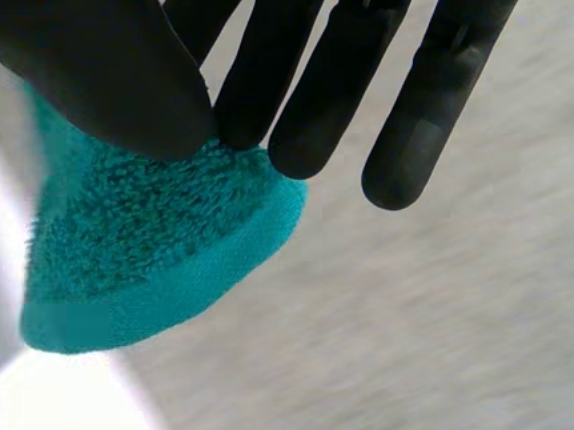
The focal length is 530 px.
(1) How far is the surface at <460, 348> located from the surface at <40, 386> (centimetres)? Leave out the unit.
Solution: 45.7
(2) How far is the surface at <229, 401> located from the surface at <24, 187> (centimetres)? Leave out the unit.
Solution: 36.0
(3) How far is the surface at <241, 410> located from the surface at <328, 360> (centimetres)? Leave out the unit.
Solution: 12.1
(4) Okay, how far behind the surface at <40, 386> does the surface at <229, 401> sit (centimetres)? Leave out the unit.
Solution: 19.2
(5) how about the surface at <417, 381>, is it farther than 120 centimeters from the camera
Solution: no
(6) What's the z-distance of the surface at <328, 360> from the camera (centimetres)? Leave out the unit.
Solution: 63.5
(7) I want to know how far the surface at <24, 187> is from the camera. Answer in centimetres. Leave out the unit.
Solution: 60.9
